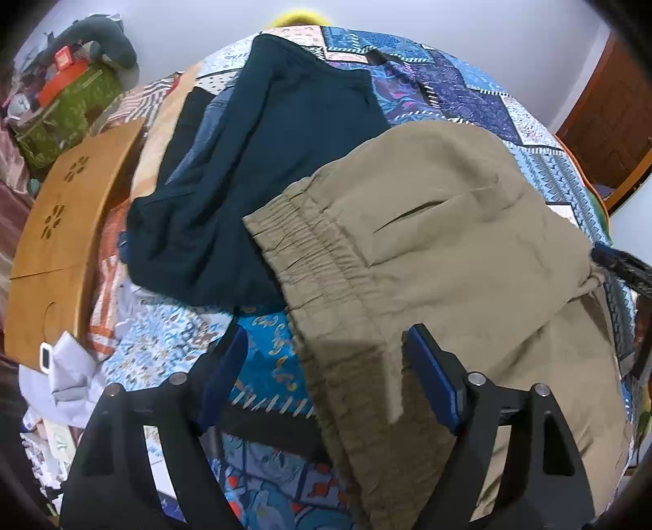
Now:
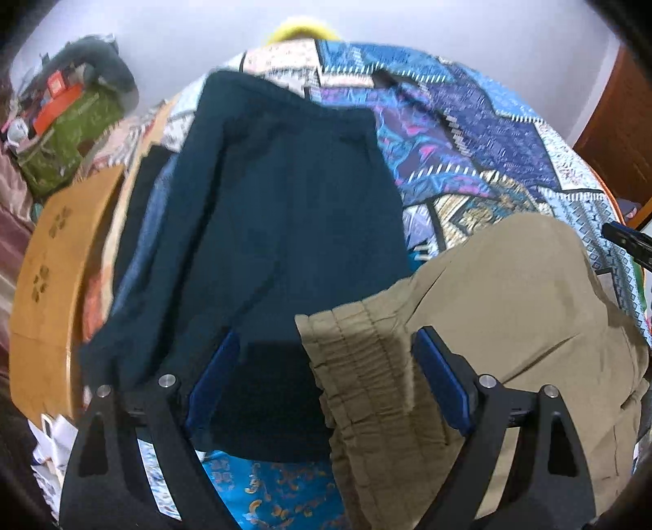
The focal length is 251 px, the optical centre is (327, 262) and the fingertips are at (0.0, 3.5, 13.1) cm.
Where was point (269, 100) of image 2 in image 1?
[301, 58]
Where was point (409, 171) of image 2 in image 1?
[395, 115]
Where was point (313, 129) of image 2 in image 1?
[329, 79]
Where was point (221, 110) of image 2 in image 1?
[270, 58]
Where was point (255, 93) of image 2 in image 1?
[291, 52]
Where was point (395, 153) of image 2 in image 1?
[384, 108]
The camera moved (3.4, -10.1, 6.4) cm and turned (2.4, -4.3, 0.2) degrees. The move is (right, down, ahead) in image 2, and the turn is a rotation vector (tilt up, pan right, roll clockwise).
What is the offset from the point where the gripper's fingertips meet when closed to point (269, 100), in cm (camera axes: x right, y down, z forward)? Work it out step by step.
In image 1: (301, 58)
Lens distortion: large, but it has little effect on this depth
With the camera's turn undone = (301, 58) rotated by (-2.4, 4.3, -0.2) degrees = (320, 76)
Disparity in x = 320 - 269 = 51 px
Pixels from centre = 320 - 327 = -7 px
Depth = (focal length × move right - pixels from centre × move ahead) / disparity = (251 × 3.4 - (-7) × 6.4) / 51 = (853.4 - (-44.8)) / 51 = 898.2 / 51 = 17.6 cm
Right of the camera ≈ -4.9 cm
Down from the camera ≈ -13.7 cm
Offset = (right, down, depth) - fingertips = (-4.9, -13.7, 17.6) - (0.0, 3.5, 13.1) = (-4.9, -17.2, 4.5) cm
Between the fingers? no
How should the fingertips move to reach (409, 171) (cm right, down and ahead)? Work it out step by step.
In image 1: (395, 115)
Lens distortion: too large to triangulate
Depth by eye ≈ 23.6 cm
Right of the camera ≈ 8.4 cm
Down from the camera ≈ -9.4 cm
Offset = (right, down, depth) - fingertips = (8.4, -9.4, 23.6) - (0.0, 3.5, 13.1) = (8.4, -12.9, 10.5) cm
Between the fingers? no
